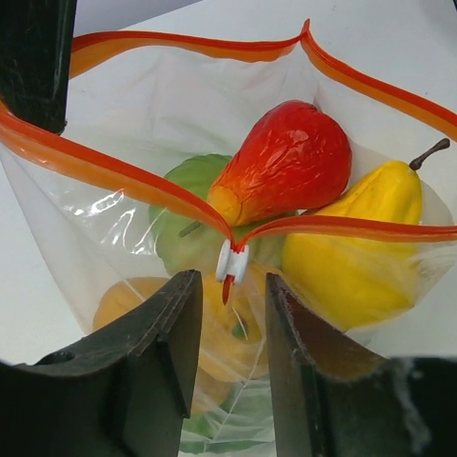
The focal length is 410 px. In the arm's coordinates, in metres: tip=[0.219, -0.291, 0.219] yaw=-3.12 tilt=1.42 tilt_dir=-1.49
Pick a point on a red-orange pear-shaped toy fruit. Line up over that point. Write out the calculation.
Red-orange pear-shaped toy fruit: at (285, 175)
Where the gripper would land: (336, 381)
Gap right in the image ~ 0.012 m (measured in the arm's xy plane; from this camera angle, the point appears left of the landing spot)
Gap up in the image ~ 0.074 m
Image right, in the arm's axes = (cos(yaw), sin(yaw)) = (cos(-3.12), sin(-3.12)) = (-1.000, -0.022)
Image up, in the arm's axes = (-sin(yaw), cos(yaw)) = (0.022, -1.000)
Move = gap right * image right + gap up * image up = 0.012 * (-1.000, -0.022) + 0.074 * (0.022, -1.000) = (-0.010, -0.074) m
Target = tip + move = (0.219, -0.291) + (-0.010, -0.074) = (0.209, -0.365) m
Length of the move = sqrt((-0.010)**2 + (-0.074)**2) = 0.075 m
Lined up before the move (within 0.02 m)? 0.075 >= 0.02, so no
